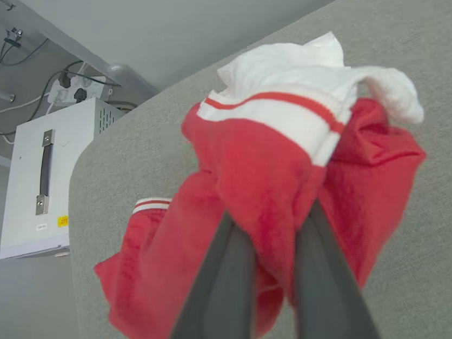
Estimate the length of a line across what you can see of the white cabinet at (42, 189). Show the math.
Physical span ≈ 36.2 cm
Endpoints: (17, 257), (75, 104)
Span in the image = √((75 - 17)² + (257 - 104)²) = 164 px
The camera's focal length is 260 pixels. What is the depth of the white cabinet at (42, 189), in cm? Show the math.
Distance from the camera = focal length · physical span / span in the image = 260 · 36.2 / 164 = 57.4 cm
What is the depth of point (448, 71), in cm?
24.1
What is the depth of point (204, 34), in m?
0.538
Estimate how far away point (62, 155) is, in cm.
59.6
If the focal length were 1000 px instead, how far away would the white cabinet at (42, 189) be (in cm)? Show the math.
Distance from the camera = focal length · physical span / span in the image = 1000 · 36.2 / 164 = 220.7 cm
